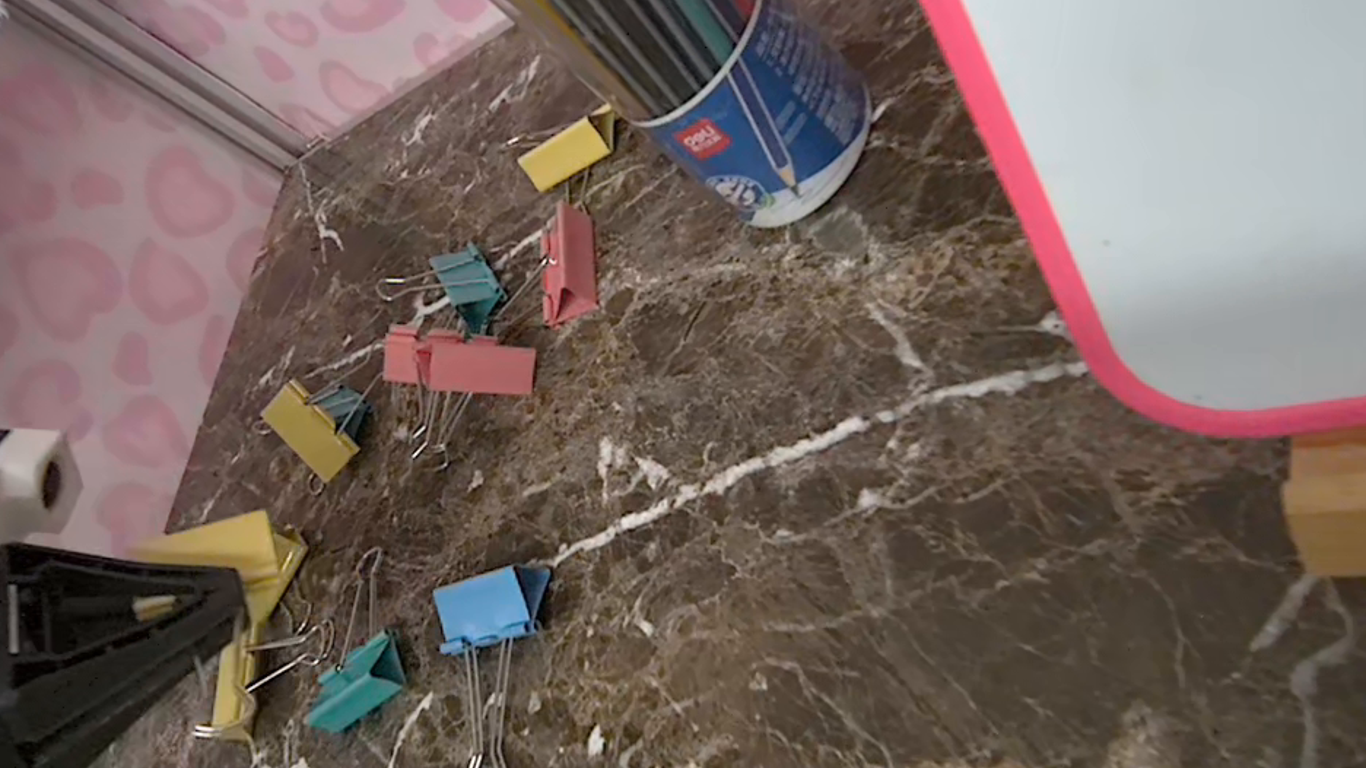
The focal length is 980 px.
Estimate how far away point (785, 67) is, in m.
0.326
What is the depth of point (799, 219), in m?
0.365
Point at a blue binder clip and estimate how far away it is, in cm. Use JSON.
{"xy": [464, 269], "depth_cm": 51.2}
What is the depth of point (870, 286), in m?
0.333
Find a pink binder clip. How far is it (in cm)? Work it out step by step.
Pixel: (572, 232)
Opposite edges: (563, 203), (572, 318)
Size in the image = sqrt((572 - 563)^2 + (318 - 203)^2) = 115 px
Actual size: about 5.1 cm
Distance = focal length * actual size / size in the image = 980 * 5.1 / 115 = 43.5 cm
